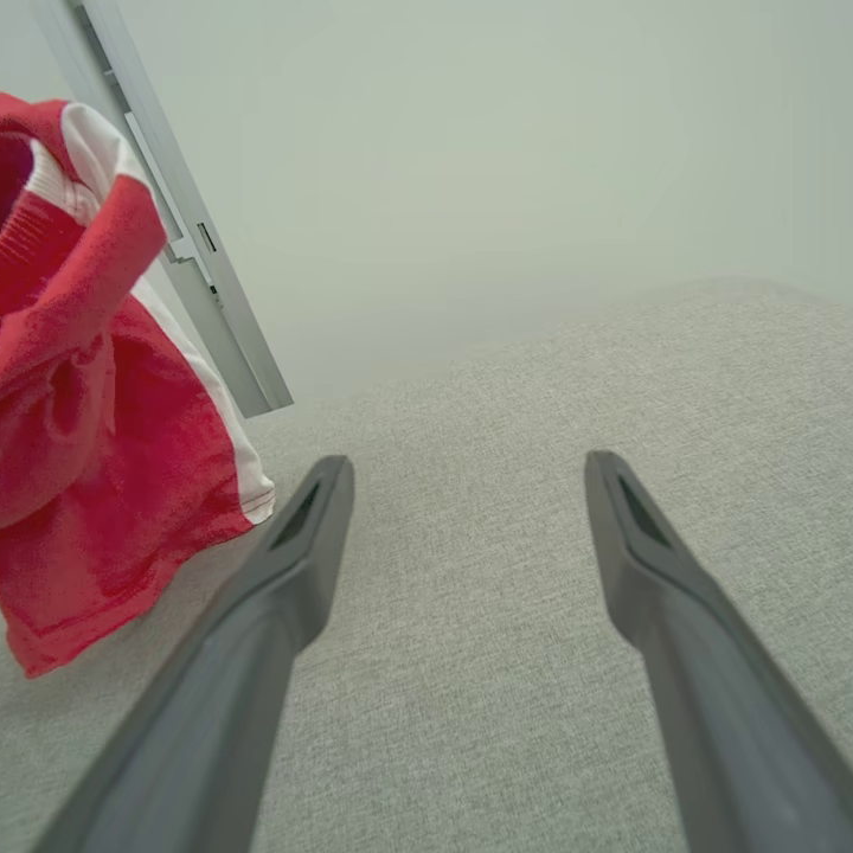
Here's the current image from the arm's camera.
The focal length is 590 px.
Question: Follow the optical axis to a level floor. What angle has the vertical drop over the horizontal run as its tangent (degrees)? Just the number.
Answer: 31

